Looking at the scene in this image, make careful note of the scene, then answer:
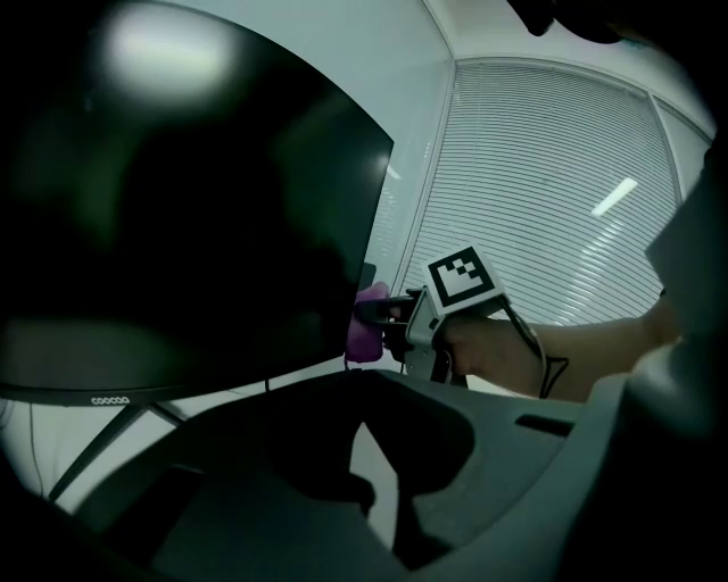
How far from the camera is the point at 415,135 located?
501 mm

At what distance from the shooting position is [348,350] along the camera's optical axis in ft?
0.823

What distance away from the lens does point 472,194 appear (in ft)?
1.937

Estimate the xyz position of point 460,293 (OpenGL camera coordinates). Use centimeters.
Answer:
(8.9, -0.4, -14.7)

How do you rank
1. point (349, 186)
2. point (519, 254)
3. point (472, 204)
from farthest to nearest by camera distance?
1. point (472, 204)
2. point (519, 254)
3. point (349, 186)

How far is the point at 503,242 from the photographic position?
536 millimetres

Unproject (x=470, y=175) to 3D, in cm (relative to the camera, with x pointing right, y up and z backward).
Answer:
(45.7, 49.1, -58.5)

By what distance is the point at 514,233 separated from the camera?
1.669 ft

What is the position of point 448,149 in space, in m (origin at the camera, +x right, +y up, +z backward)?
(0.397, 0.658, -0.620)

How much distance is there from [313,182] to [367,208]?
91 millimetres

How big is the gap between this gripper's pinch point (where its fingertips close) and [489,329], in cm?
12.1

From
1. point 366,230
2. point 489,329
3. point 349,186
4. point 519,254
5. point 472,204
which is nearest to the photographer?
point 489,329

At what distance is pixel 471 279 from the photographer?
146mm

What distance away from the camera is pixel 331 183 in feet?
0.567

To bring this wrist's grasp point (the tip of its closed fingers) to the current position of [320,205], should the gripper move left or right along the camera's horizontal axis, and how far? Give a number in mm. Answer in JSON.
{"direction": "left", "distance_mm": 55}

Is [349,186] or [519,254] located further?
[519,254]

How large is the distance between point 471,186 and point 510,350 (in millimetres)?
746

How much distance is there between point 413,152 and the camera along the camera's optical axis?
53.6cm

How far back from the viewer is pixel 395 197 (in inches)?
22.52

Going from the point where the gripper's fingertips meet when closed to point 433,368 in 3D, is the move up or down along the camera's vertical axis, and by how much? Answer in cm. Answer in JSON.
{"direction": "down", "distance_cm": 3.0}

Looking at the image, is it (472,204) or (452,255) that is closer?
(452,255)

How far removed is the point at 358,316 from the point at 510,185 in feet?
2.593

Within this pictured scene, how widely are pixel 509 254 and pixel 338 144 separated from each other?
68.3 centimetres

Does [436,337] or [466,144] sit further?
[466,144]

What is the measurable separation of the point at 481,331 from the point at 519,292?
0.588m

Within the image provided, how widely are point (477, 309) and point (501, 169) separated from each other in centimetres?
76.7

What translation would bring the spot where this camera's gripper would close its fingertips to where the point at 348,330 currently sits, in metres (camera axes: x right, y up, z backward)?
(-0.032, -0.012, -0.162)
